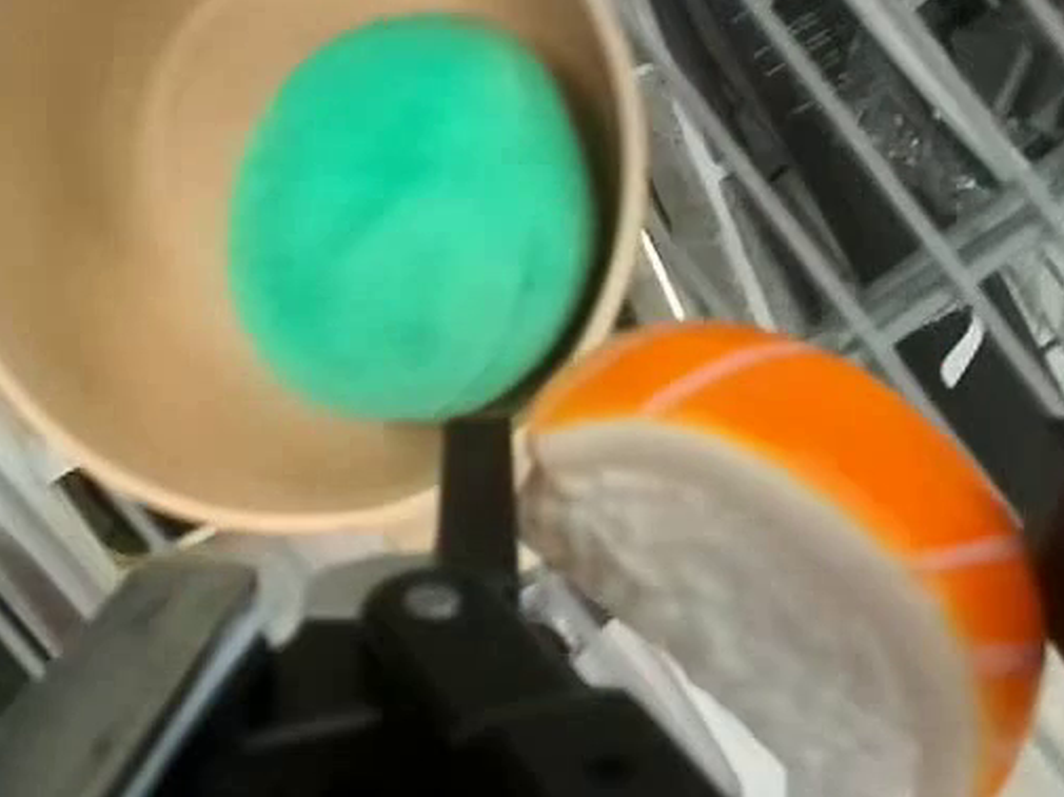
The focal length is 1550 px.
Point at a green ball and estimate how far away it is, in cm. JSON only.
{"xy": [409, 209], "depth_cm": 25.7}
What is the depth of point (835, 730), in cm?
16.2
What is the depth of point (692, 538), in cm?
16.0
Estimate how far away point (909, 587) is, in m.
0.152
